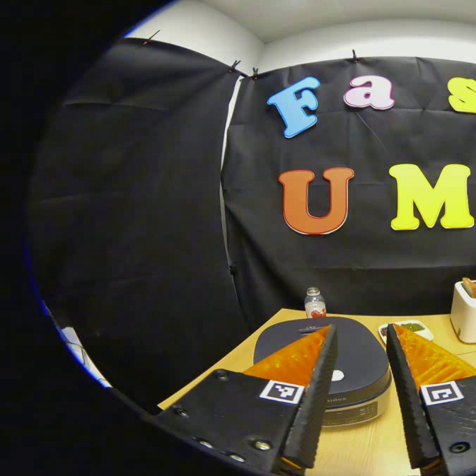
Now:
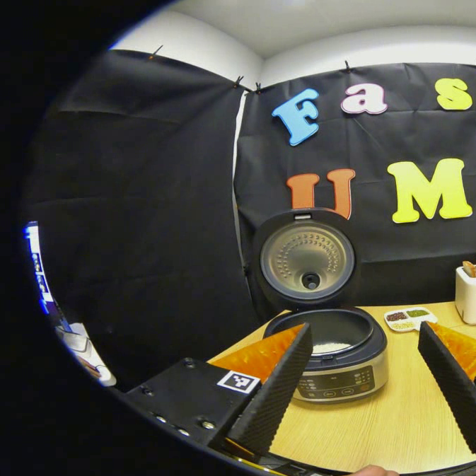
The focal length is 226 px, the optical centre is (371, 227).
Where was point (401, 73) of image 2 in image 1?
[412, 68]
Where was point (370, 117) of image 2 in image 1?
[374, 113]
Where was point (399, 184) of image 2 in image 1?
[401, 188]
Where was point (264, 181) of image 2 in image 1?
[254, 175]
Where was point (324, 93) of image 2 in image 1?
[327, 83]
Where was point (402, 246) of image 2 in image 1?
[398, 254]
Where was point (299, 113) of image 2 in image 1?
[297, 103]
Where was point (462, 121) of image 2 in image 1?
[473, 125]
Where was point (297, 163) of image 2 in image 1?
[291, 157]
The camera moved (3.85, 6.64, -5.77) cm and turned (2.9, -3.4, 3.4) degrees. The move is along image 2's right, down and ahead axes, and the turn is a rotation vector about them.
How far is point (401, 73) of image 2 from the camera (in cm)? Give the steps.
Match in image 1: (412, 68)
Lens distortion: too large to triangulate
Estimated depth: about 89.7 cm
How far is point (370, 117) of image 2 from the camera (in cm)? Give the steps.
Match in image 1: (374, 113)
Lens distortion: too large to triangulate
Estimated depth: about 91.6 cm
